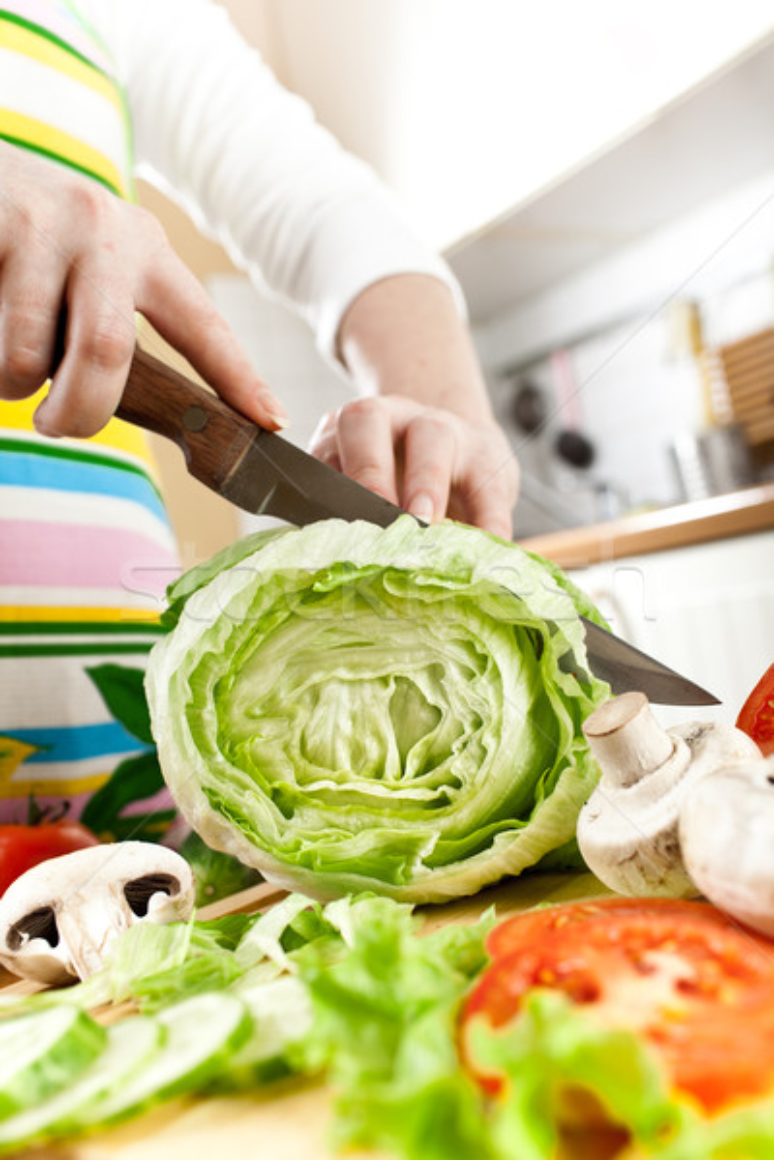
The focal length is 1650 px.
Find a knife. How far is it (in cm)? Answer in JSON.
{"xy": [326, 497], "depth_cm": 53.6}
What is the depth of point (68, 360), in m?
0.521
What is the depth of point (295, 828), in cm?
50.0
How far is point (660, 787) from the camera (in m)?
0.446
